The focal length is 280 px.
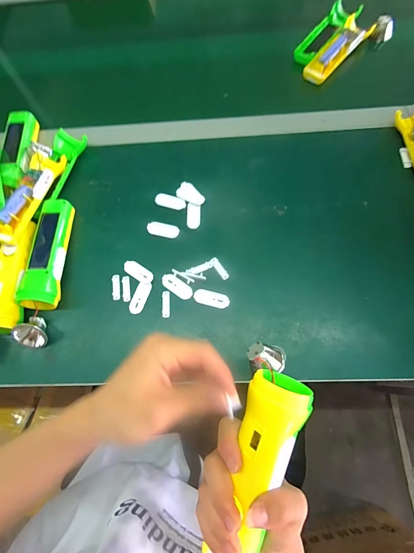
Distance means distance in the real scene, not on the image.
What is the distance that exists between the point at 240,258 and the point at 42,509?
0.423 meters

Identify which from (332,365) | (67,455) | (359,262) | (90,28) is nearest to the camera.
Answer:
(67,455)

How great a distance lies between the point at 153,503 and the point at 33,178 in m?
0.468

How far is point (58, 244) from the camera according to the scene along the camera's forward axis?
407 millimetres

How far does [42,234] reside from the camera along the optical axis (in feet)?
1.456

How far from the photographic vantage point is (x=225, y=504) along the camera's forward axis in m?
0.217

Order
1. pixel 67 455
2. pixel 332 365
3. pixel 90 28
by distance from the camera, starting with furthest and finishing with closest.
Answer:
pixel 90 28 > pixel 332 365 > pixel 67 455

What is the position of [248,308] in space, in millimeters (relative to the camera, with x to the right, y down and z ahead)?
(58, 45, 388)

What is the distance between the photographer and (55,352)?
1.276 feet

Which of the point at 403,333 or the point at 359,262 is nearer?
the point at 403,333

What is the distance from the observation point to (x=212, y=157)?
48.2cm

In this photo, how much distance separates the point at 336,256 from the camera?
41.1 centimetres

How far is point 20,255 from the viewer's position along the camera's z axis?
0.400 m

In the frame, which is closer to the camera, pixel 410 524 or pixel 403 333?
pixel 403 333

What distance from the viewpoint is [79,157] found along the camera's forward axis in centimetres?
49.3

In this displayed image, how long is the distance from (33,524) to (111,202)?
1.483ft

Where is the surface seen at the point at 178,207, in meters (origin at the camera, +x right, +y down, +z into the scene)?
(-0.045, -0.109, 0.444)

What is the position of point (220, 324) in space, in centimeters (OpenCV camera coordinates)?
(1.9, 6.6, 38.5)

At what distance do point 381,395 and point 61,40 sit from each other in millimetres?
1518

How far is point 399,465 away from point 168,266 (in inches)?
41.54

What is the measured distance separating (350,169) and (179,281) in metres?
0.324

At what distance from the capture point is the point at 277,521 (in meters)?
0.201

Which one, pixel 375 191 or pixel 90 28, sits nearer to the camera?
pixel 375 191
